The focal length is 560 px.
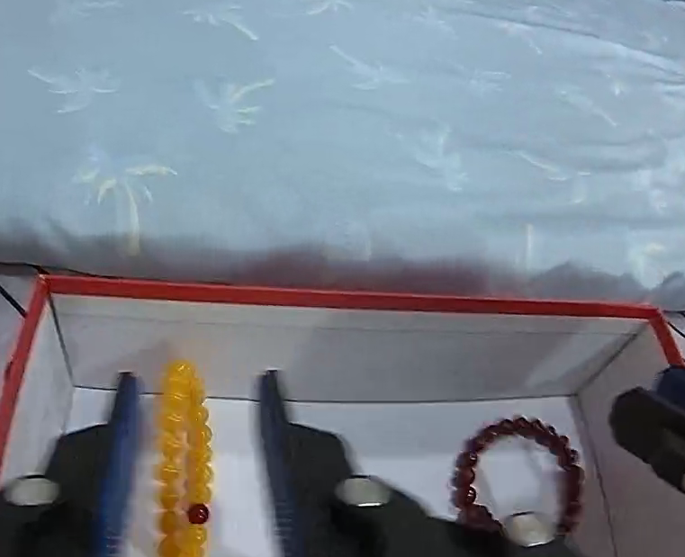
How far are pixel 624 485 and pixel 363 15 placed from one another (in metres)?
0.328

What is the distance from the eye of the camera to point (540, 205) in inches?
10.58

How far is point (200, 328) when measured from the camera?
164 mm

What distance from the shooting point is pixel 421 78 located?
12.64 inches

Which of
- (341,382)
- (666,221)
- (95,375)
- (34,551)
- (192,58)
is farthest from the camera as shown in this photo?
(666,221)

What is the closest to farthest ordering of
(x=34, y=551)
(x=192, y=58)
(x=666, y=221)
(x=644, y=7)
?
(x=34, y=551)
(x=192, y=58)
(x=666, y=221)
(x=644, y=7)

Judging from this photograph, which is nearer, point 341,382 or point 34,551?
point 34,551

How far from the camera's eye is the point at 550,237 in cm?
25.3

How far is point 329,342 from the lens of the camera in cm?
17.8

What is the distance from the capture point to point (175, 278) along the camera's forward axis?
0.200 meters

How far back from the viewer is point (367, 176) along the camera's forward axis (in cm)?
24.7

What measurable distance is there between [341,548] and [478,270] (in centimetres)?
17.2

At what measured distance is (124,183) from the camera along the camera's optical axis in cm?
20.5

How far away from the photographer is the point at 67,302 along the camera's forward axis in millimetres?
146

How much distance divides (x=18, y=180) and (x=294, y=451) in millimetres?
170

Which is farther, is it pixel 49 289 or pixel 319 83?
pixel 319 83

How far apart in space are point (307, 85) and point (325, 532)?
0.820 feet

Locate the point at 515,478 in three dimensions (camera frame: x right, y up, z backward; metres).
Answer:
(0.074, -0.080, -0.208)

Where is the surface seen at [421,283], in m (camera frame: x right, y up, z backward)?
(0.032, -0.002, -0.223)

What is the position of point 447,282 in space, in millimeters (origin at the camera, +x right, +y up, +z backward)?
(44, -2, -227)

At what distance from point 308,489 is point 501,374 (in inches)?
5.81

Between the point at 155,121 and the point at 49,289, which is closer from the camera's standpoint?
the point at 49,289
